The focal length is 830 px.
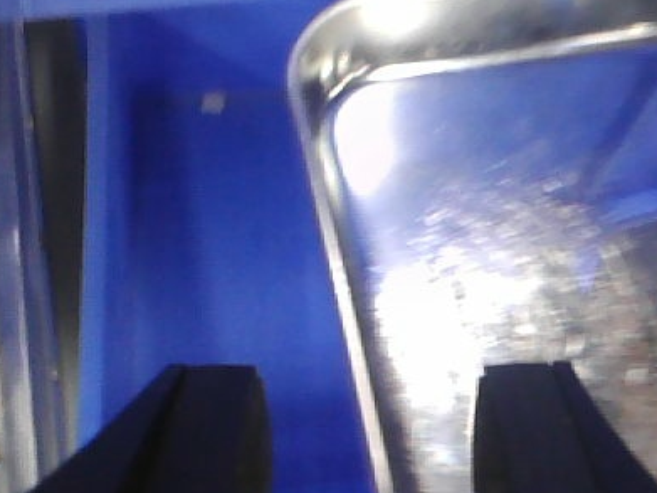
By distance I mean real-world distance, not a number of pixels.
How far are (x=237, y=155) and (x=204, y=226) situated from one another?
78 millimetres

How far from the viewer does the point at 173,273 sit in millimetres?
732

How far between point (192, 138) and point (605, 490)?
724mm

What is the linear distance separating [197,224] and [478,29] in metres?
0.540

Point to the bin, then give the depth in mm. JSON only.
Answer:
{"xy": [178, 229], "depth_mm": 750}

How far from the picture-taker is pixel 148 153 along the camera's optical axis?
0.769 meters

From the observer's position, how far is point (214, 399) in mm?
109

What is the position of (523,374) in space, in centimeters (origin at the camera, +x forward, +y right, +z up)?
(11.1, 2.6, -1.7)

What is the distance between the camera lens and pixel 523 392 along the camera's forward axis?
10.7 cm

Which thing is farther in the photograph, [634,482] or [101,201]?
[101,201]

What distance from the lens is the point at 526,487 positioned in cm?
9.2

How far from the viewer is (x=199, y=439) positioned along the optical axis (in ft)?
0.336

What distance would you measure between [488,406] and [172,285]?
638 millimetres

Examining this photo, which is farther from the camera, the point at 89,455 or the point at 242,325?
the point at 242,325

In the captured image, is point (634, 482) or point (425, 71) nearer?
point (634, 482)

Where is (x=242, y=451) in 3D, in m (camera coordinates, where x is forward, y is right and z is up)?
(0.102, -0.010, -0.024)

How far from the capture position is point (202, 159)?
2.559 feet

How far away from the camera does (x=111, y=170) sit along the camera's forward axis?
0.432 meters

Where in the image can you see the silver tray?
(597, 315)
